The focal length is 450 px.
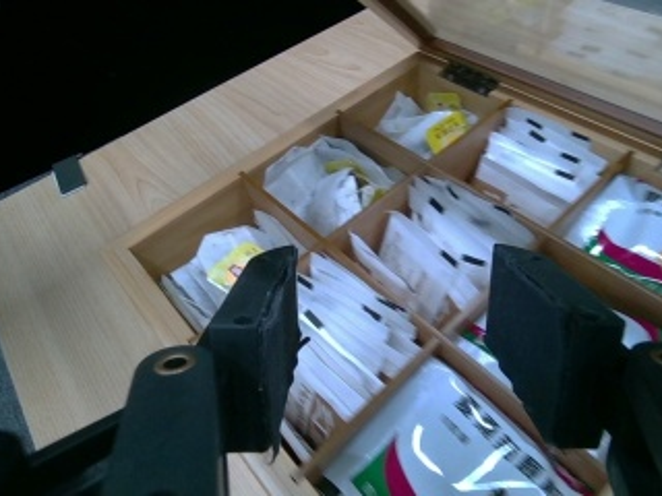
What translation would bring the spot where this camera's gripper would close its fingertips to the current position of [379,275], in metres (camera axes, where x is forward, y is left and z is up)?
(0.086, -0.007, -0.006)

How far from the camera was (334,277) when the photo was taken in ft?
0.63

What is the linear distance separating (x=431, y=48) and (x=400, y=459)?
0.23 meters

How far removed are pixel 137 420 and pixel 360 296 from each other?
0.13m

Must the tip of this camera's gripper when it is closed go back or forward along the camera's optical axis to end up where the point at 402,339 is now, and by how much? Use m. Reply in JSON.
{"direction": "forward", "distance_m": 0.060}

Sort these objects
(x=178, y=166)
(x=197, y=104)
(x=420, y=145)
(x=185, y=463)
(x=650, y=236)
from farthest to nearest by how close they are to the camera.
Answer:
(x=197, y=104)
(x=178, y=166)
(x=420, y=145)
(x=650, y=236)
(x=185, y=463)

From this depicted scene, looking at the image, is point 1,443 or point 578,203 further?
point 578,203

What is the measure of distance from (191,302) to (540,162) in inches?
7.60

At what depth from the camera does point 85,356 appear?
0.28m

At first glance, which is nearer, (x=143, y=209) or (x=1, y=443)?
(x=1, y=443)

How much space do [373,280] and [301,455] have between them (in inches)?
2.80

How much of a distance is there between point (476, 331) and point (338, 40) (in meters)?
0.38

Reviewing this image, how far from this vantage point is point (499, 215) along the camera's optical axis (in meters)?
0.20

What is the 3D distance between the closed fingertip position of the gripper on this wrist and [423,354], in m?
0.06

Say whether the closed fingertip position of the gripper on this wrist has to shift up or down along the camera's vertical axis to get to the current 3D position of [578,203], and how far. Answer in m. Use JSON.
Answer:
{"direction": "up", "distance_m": 0.027}

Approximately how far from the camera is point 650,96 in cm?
20.0

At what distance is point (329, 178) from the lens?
23.9cm

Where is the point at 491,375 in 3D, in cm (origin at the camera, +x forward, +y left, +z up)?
(16.0, -5.8, -4.6)

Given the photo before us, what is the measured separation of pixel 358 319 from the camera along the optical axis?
179mm

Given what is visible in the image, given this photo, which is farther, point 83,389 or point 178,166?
point 178,166

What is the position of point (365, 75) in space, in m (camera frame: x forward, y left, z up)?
(0.416, -0.032, 0.161)

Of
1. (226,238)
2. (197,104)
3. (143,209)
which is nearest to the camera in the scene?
(226,238)

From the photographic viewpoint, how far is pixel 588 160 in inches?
8.76

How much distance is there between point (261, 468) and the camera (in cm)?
14.9

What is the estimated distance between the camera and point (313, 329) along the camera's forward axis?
0.605ft

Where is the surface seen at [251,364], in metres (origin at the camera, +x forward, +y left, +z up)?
(0.071, 0.012, -0.018)

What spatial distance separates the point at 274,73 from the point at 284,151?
226 mm
